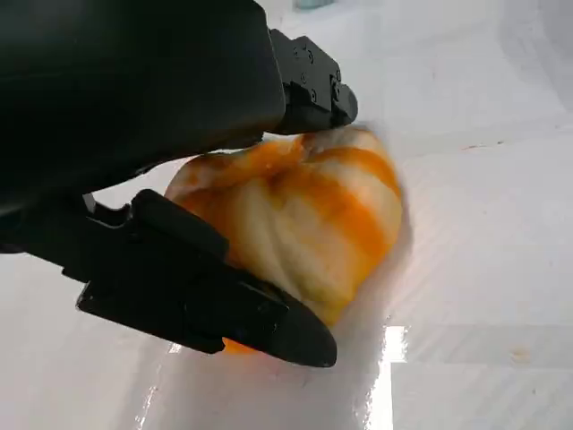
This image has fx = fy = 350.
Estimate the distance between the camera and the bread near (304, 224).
117 mm
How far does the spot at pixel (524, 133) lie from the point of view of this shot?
147 mm
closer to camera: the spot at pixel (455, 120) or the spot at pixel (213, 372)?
the spot at pixel (213, 372)
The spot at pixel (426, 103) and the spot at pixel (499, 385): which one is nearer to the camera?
the spot at pixel (499, 385)
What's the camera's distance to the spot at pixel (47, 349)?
179 mm
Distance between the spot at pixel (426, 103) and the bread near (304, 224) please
110 mm
